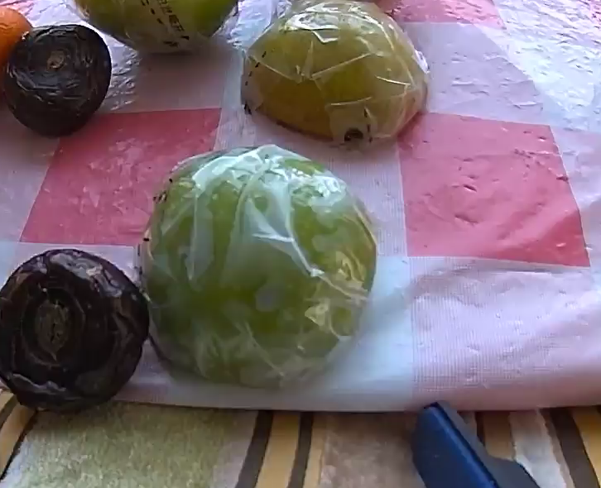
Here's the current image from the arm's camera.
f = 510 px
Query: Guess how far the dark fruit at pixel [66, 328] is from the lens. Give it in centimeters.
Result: Approximately 10.0 cm.
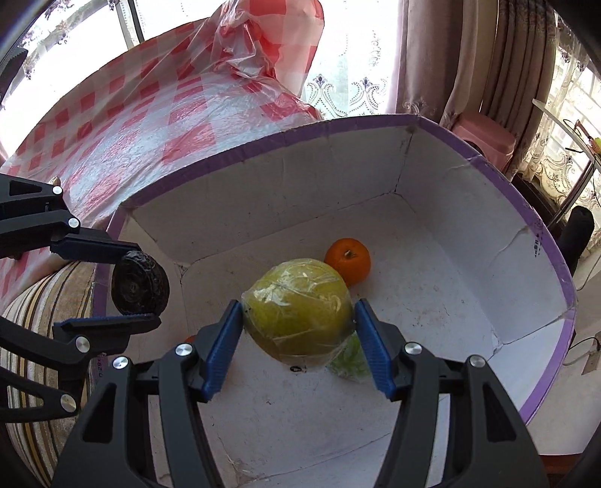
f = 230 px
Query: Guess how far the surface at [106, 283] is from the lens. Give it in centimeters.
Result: Approximately 11.9 cm.
